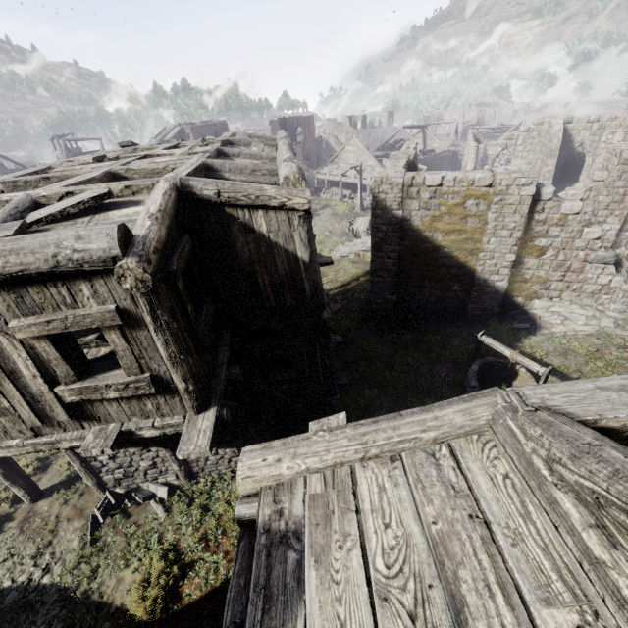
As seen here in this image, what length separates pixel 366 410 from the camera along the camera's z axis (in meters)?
11.4

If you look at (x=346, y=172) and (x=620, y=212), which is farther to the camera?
(x=346, y=172)

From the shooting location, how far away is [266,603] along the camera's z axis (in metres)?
2.07

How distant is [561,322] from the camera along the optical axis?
13.1 meters

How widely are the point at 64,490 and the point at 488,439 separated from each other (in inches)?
496

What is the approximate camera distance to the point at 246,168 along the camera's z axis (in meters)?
7.42

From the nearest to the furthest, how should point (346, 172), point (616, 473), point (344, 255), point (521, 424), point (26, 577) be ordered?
point (616, 473)
point (521, 424)
point (26, 577)
point (344, 255)
point (346, 172)

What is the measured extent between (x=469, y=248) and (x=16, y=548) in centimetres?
1822

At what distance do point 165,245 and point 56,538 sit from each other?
947cm

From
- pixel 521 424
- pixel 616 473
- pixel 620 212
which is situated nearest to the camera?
pixel 616 473

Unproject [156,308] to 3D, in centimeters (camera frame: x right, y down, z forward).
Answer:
(-206, -7, 411)

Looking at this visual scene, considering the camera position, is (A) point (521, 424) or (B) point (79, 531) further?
(B) point (79, 531)

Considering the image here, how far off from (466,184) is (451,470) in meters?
12.8

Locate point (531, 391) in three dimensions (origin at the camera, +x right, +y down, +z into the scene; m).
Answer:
(1.84, 0.65, 2.65)

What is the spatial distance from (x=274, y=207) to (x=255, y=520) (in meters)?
4.88

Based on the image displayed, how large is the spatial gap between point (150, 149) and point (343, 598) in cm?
1147

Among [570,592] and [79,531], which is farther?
[79,531]

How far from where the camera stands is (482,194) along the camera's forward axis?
12.4 meters

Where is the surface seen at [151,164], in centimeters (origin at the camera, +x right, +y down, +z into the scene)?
(-377, -348, 730)

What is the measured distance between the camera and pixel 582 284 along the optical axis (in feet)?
43.1

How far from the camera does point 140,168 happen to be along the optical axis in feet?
23.8

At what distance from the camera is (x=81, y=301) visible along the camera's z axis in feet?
13.0

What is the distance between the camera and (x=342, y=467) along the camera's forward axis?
2725mm
